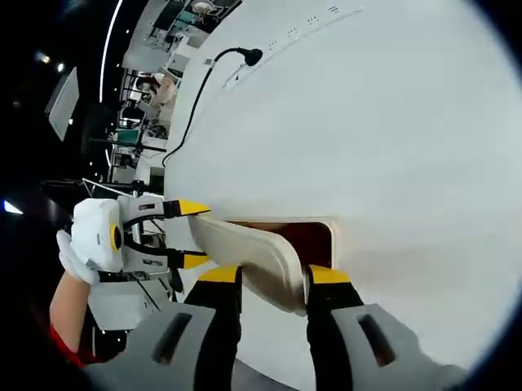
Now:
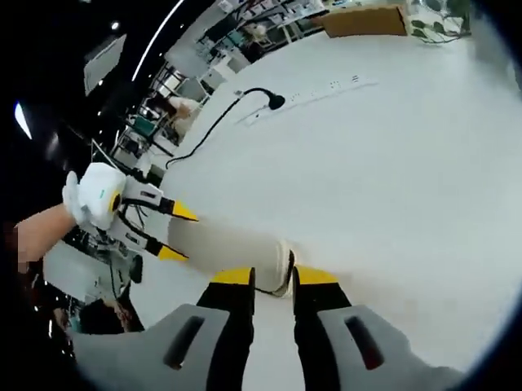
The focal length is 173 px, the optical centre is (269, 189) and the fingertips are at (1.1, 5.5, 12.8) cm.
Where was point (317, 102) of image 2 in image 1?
[296, 44]
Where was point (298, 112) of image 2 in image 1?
[279, 61]
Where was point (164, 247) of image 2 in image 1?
[186, 255]
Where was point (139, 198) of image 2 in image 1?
[140, 214]
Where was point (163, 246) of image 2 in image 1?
[185, 254]
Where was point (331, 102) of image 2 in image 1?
[310, 40]
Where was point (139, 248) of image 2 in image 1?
[162, 269]
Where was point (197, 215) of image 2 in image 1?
[207, 203]
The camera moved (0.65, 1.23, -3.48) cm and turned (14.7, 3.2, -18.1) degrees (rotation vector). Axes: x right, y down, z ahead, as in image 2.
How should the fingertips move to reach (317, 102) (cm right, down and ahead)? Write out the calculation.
Same point in image 1: (296, 44)
Lens distortion: too large to triangulate
Estimated depth ≈ 26.6 cm
Right of the camera ≈ 8.3 cm
Down from the camera ≈ -15.3 cm
From the fingertips = (right, down, depth) − fingertips = (8.3, -15.3, 26.6) − (1.1, 5.5, 12.8) = (7.2, -20.8, 13.8) cm
If I closed now, would that point be between the fingertips? no
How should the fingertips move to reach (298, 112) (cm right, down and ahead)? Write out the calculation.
Same point in image 1: (279, 61)
Lens distortion: too large to triangulate
Estimated depth ≈ 27.9 cm
Right of the camera ≈ 5.1 cm
Down from the camera ≈ -13.5 cm
From the fingertips = (right, down, depth) − fingertips = (5.1, -13.5, 27.9) − (1.1, 5.5, 12.8) = (4.0, -19.0, 15.1) cm
If I closed now, would that point be between the fingertips? no
